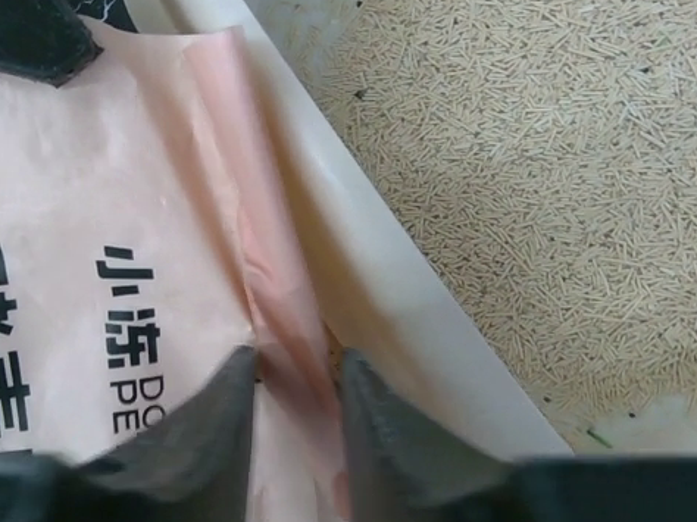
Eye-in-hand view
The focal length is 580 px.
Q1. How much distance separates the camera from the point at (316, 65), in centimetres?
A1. 28.5cm

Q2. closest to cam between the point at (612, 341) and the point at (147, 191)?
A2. the point at (147, 191)

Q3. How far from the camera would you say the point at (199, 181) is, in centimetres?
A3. 14.2cm

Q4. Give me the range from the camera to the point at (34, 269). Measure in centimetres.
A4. 13.5cm

